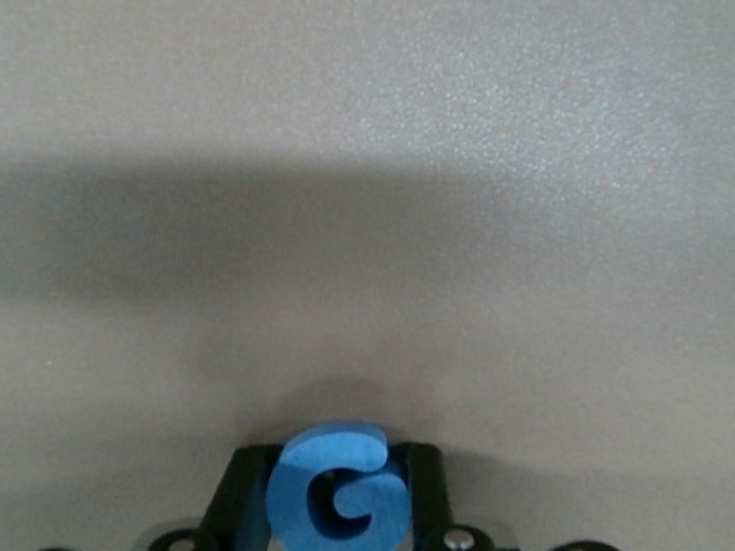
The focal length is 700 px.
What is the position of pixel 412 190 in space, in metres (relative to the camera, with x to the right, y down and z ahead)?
(0.010, -0.018, 0.150)

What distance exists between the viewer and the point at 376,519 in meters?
0.146

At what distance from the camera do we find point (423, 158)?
14.9cm

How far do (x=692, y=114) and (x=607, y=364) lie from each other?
0.188ft

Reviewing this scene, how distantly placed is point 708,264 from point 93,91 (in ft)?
0.456

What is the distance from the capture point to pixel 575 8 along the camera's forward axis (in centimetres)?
14.4

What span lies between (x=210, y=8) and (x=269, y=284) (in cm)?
6.0

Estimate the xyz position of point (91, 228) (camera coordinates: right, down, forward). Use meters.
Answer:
(-0.060, -0.010, 0.153)

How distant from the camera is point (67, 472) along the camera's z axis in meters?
0.161

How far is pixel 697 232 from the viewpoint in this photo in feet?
0.494

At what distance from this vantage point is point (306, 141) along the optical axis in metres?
0.149

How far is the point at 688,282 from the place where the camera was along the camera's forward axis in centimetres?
15.2

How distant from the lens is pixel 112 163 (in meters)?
0.151

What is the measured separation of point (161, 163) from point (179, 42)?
0.086ft

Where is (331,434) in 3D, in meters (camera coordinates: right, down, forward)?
(-0.007, 0.032, 0.143)

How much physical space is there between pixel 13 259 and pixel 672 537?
6.31 inches

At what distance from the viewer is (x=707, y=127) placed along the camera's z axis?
0.147 m
